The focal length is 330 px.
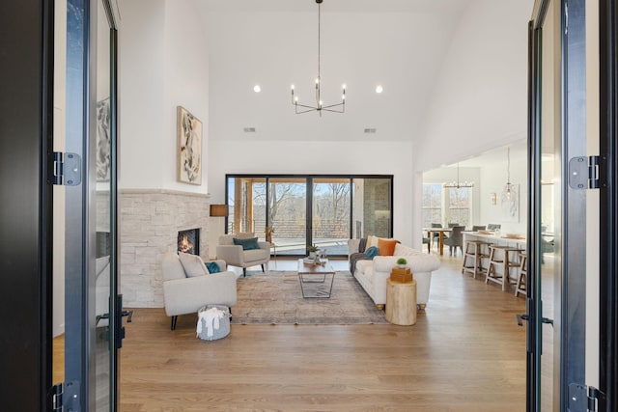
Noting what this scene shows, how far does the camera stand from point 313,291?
521cm

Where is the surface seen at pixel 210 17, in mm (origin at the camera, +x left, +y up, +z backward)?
(1804, 3465, -6051)

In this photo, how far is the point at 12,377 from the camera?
2.57 ft

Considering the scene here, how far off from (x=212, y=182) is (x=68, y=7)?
25.9 ft

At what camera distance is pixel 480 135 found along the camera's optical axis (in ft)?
16.2

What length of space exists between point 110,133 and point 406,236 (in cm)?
820

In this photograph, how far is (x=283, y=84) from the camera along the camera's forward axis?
725 cm

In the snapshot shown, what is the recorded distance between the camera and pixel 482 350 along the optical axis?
10.3 ft

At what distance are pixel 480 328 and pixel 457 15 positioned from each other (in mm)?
5327

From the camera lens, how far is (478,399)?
93.1 inches

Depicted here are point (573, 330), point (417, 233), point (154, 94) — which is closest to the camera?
point (573, 330)

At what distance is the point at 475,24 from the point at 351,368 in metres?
5.43

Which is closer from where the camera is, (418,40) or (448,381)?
(448,381)

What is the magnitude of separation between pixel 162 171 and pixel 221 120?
157 inches

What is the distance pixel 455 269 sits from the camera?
7348mm

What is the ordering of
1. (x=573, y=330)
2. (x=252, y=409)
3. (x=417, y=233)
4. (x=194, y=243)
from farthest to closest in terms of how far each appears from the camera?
(x=417, y=233) > (x=194, y=243) > (x=252, y=409) > (x=573, y=330)

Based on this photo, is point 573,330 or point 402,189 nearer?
point 573,330

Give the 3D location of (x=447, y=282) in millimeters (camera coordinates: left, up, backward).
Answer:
(-2543, -1400, -6035)

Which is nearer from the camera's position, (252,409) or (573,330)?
(573,330)

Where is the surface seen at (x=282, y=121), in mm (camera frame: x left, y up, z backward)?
(649, 2078, -8039)

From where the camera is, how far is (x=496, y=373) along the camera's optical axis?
8.95 feet

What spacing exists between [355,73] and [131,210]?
519 centimetres

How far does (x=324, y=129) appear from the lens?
8.29 metres
